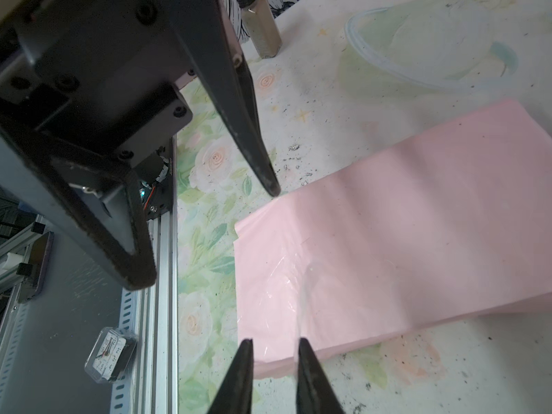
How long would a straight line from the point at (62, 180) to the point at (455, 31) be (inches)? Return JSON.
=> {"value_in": 18.0}
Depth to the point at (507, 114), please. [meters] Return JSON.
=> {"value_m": 0.181}
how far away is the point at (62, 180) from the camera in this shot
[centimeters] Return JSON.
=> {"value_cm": 9.4}
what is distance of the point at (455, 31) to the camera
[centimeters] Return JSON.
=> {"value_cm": 33.0}
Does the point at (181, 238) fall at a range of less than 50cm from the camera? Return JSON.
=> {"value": true}
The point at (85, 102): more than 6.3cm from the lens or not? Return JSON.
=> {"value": true}
